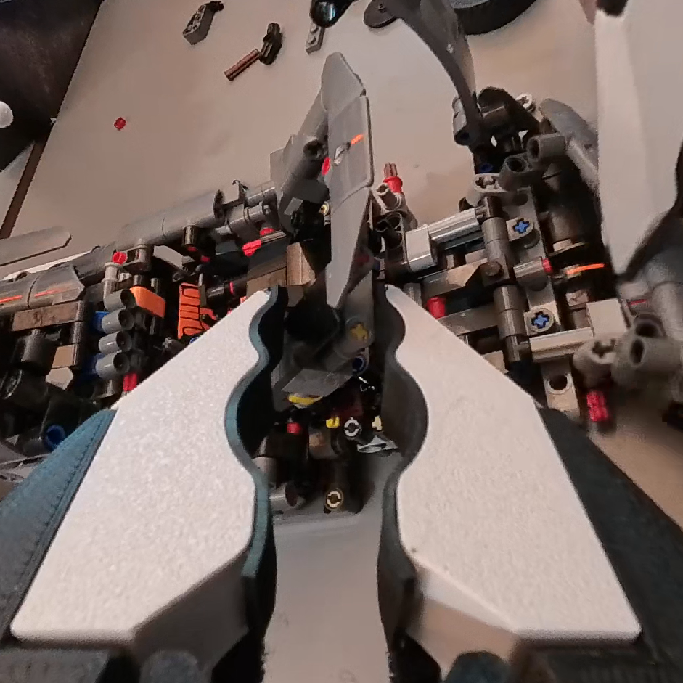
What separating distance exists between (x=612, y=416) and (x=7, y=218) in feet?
1.454

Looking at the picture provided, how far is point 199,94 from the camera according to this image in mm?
358

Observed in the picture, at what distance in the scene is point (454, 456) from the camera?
0.085 metres

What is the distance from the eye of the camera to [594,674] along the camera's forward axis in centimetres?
5.9

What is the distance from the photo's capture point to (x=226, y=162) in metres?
0.314

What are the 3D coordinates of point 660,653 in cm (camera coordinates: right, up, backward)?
(3.3, -3.2, -6.1)

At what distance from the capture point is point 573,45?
0.737 feet

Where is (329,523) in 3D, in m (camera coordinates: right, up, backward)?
(-0.004, -0.062, -0.196)

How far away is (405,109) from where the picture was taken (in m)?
0.258

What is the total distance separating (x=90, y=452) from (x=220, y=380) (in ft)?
0.079

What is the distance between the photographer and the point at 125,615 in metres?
0.063

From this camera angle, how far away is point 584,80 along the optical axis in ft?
0.707

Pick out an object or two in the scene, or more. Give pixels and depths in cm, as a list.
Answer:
- upright grey panel (345,169): 12.4 cm
- half-built dark grey Lego car (56,335): 19.9 cm
